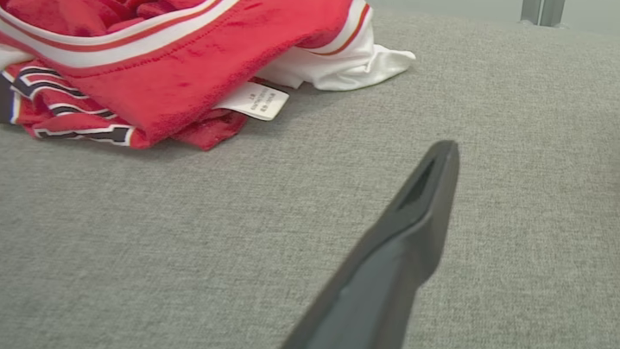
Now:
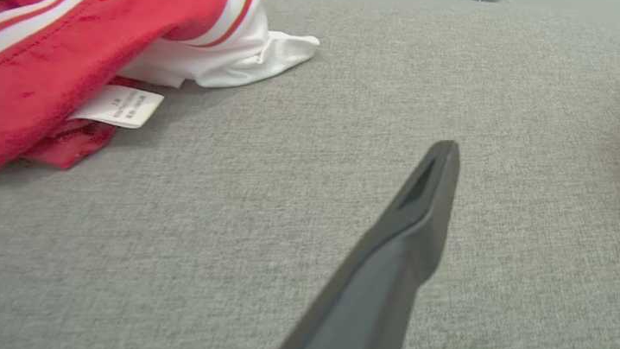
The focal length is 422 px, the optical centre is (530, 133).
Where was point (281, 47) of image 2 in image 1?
[384, 60]
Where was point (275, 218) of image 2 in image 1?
[382, 207]
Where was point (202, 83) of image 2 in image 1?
[318, 86]
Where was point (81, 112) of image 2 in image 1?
[224, 103]
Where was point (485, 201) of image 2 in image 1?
[562, 210]
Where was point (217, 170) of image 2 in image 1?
[332, 162]
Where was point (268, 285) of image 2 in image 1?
hidden
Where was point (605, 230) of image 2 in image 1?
out of view
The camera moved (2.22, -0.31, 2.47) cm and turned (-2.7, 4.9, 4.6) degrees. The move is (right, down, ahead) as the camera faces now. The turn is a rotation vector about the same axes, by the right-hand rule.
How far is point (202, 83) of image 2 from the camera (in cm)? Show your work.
Same point in image 1: (318, 86)
Lens distortion: too large to triangulate
Estimated depth ~ 23.1 cm
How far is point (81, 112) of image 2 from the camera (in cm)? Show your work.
Same point in image 1: (224, 103)
Lens distortion: too large to triangulate
Estimated depth ~ 18.4 cm
